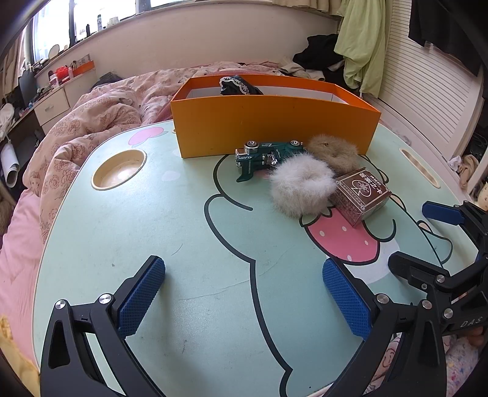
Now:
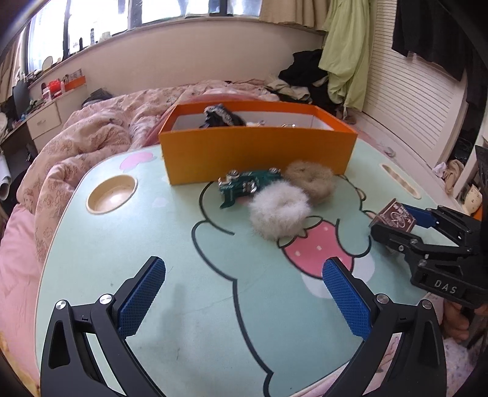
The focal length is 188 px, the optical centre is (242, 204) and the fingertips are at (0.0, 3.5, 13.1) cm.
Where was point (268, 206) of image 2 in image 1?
[292, 179]
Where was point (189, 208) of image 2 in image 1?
[203, 181]
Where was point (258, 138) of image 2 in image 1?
[278, 108]
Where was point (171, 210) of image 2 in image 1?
[183, 184]
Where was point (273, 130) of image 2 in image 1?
[294, 100]
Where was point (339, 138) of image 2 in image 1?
[362, 115]
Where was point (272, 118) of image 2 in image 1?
[291, 92]
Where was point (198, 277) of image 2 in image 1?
[211, 257]
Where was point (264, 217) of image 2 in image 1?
[287, 190]
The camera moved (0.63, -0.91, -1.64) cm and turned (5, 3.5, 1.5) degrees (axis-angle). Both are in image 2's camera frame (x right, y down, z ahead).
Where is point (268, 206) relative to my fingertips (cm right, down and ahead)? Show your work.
In image 1: (292, 179)
Lens distortion: too large to triangulate
Estimated depth ≈ 15.1 cm
Right of the camera = (x - centre x) · depth / focal length = (268 - 242) · 15.1 / 188 = 2.1 cm
Down from the camera = (y - centre y) · depth / focal length = (206 - 204) · 15.1 / 188 = 0.2 cm
From the fingertips = (right, down, depth) - fingertips = (2.1, 0.2, 15.1) - (0.0, 3.5, 13.1) = (2.1, -3.3, 2.0) cm
Between the fingers? no
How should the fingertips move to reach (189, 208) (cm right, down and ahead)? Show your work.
In image 1: (203, 181)
Lens distortion: small
Without the rotation = (203, 181) rotated by (-5, -3.5, -1.5) degrees = (191, 198)
Parallax in y = 198 - 208 = -10 px
Pixels from centre = 198 - 204 = -6 px
Depth = (focal length · move down - pixels from centre · move ahead) / parallax = (188 · (-0.91) - (-6) · (-1.64)) / (-10) = (-171.08 - 9.84) / (-10) = -180.92 / (-10) = 18.1 cm
Right of the camera ≈ -5.3 cm
Down from the camera ≈ 0.3 cm
From the fingertips = (right, down, depth) - fingertips = (-5.3, 0.3, 18.1) - (0.0, 3.5, 13.1) = (-5.3, -3.2, 5.0) cm
Between the fingers? no
